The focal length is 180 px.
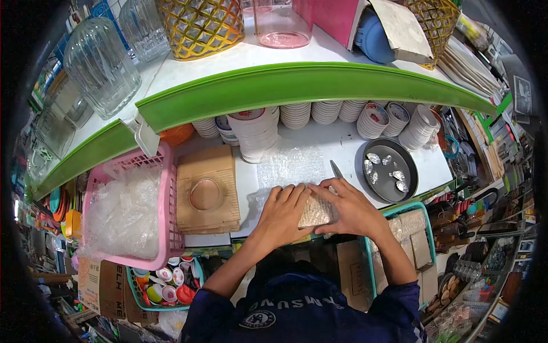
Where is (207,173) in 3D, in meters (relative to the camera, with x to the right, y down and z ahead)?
(-0.180, 0.010, 0.419)

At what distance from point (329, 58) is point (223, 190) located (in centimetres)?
34.9

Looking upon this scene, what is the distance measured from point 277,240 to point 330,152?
12.28 inches

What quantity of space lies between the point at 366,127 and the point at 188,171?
1.763 feet

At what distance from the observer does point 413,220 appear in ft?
1.54

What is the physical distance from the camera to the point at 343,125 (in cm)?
54.9

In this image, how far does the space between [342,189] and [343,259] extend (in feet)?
1.34

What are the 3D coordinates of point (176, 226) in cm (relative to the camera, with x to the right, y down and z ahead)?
(-25.4, 14.0, 36.8)

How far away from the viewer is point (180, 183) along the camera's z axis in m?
0.41

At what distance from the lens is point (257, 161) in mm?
475

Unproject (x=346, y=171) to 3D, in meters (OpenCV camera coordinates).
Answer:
(0.198, 0.003, 0.482)

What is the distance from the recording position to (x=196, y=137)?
49.4cm

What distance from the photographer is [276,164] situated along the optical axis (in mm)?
465

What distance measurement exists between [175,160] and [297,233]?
39.7cm

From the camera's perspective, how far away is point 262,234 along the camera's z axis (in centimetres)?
30.9

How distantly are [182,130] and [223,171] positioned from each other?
173mm

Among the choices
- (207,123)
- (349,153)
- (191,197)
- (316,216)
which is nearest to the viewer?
(316,216)

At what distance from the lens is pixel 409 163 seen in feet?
1.61

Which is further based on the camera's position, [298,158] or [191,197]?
[298,158]

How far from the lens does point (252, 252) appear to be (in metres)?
0.30

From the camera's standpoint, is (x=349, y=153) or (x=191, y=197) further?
(x=349, y=153)

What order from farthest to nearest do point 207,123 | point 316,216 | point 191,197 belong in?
point 207,123 → point 191,197 → point 316,216

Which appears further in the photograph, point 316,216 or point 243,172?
point 243,172
